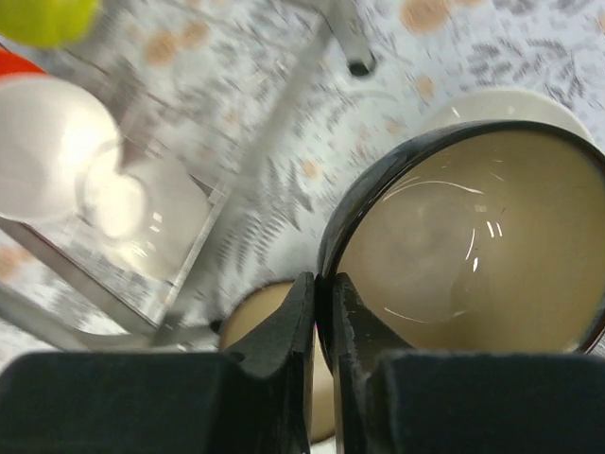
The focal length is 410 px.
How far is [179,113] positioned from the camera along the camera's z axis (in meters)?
0.41

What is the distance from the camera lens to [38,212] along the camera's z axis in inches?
13.86

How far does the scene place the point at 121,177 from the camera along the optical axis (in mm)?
307

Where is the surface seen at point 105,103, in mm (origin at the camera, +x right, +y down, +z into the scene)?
(-206, -129, 440)

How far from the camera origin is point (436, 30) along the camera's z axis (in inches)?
13.11

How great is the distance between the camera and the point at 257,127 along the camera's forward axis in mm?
377

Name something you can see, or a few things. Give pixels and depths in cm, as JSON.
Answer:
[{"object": "dark bowl", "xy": [489, 237], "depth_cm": 17.7}]

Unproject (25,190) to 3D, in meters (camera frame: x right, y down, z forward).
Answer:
(-0.229, -0.030, 0.350)

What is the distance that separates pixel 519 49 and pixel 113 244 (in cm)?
34.0

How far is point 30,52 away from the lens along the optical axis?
19.12 inches

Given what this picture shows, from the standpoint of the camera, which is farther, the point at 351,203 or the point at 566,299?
the point at 566,299

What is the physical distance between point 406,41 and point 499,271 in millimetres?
239

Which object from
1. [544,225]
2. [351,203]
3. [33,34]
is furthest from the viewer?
[33,34]

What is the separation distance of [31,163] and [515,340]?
1.252ft

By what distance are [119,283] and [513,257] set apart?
14.06 inches

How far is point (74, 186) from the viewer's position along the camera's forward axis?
0.37 metres

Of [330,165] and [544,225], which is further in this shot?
[330,165]

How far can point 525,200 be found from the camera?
0.17 metres
